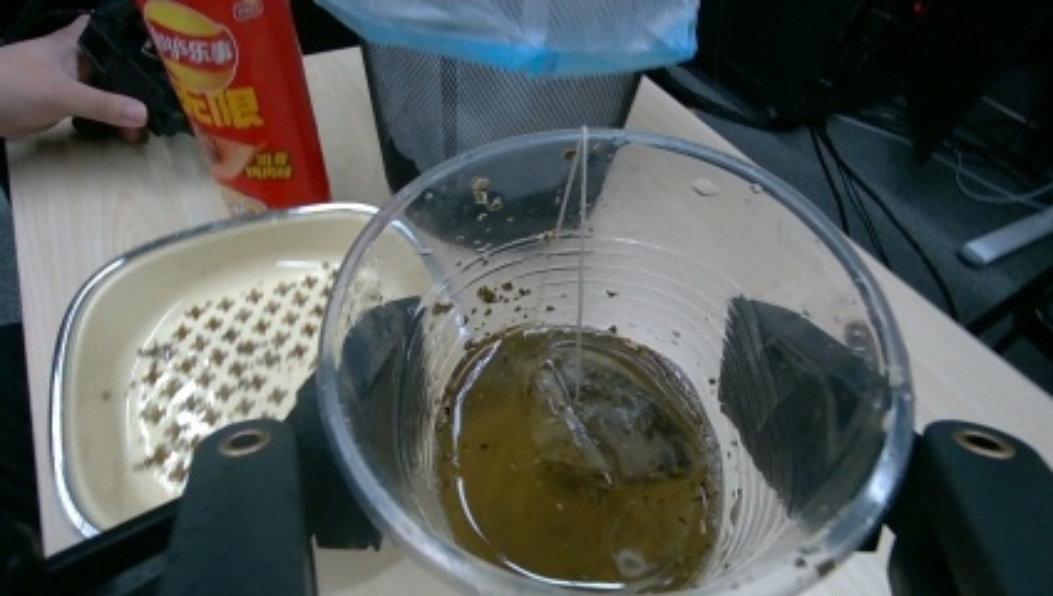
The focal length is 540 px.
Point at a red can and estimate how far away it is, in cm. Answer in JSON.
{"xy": [224, 40], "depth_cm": 26.3}
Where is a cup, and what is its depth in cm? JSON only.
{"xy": [619, 234], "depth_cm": 13.7}
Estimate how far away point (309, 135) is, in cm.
33.1
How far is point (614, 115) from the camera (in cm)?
38.9
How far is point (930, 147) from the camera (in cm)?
153.8
